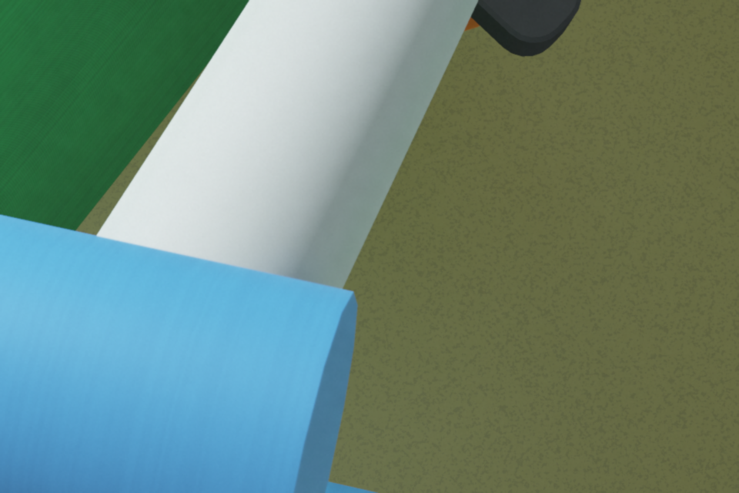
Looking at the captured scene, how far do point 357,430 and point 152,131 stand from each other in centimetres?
17.8

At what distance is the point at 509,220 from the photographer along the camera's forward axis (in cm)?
95.9

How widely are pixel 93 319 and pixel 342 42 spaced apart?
0.419 feet

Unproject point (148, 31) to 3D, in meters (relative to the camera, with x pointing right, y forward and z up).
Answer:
(-0.097, 0.906, 0.094)

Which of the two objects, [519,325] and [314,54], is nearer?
[314,54]

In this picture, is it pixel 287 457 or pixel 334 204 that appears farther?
pixel 334 204

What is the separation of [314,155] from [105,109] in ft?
1.521

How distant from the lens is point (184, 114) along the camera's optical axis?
0.477 metres

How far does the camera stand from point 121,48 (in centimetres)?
89.0

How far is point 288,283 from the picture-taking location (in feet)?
1.353

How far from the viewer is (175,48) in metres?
0.945

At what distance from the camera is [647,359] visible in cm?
93.1

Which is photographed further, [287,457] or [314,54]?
[314,54]

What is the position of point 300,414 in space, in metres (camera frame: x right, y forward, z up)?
(-0.013, 0.384, -0.031)

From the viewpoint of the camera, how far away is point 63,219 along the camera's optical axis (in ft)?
3.068

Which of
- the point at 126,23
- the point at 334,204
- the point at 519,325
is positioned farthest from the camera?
the point at 519,325

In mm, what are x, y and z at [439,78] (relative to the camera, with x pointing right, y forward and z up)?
(18, 532, 43)

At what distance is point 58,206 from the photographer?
0.921 meters

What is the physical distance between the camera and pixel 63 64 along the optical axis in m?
0.845

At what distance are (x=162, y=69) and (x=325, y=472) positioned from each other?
52.9cm

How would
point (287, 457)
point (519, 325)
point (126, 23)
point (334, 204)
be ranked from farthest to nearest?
point (519, 325)
point (126, 23)
point (334, 204)
point (287, 457)

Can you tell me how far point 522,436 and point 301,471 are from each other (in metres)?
0.535

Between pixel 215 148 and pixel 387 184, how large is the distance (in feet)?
0.181
